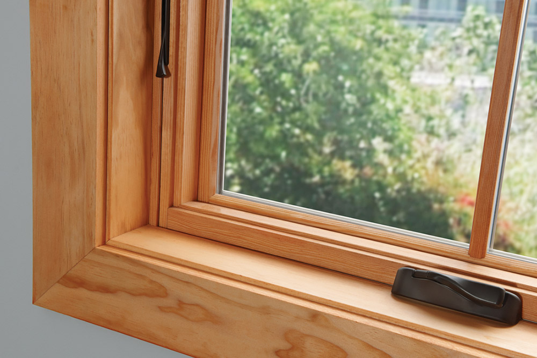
<question>how long the black metal lock lever located at 458,294 is, in inches? No need to be exact. Format: JSON</question>
<answer>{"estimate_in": 5}</answer>
<question>Give me the depth of the black metal lock lever located at 458,294. In inches, please. No need to be exact. Format: JSON</question>
<answer>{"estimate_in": 30}</answer>
